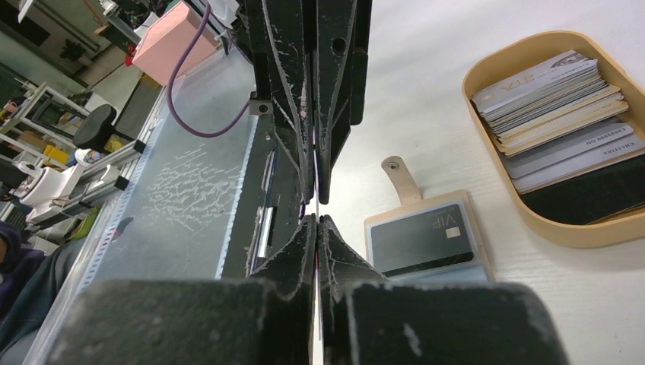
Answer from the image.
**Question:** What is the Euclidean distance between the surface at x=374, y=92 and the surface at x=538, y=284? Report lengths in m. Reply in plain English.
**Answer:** The distance separating the surface at x=374, y=92 and the surface at x=538, y=284 is roughly 0.297 metres.

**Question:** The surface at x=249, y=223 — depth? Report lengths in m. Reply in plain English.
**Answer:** From the viewpoint of this photo, the surface at x=249, y=223 is 0.440 metres away.

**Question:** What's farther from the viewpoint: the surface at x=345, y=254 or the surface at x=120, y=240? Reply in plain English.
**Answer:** Between the surface at x=345, y=254 and the surface at x=120, y=240, the object deeper in the scene is the surface at x=120, y=240.

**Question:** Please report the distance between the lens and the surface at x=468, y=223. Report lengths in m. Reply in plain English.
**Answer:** From the lens, the surface at x=468, y=223 is about 0.277 metres away.

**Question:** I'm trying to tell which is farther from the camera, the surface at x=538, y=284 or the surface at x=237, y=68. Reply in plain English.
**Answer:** Of the surface at x=538, y=284 and the surface at x=237, y=68, the camera is farther from the surface at x=237, y=68.

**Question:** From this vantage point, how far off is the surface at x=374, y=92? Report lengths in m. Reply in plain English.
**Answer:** The camera is separated from the surface at x=374, y=92 by 0.442 metres.

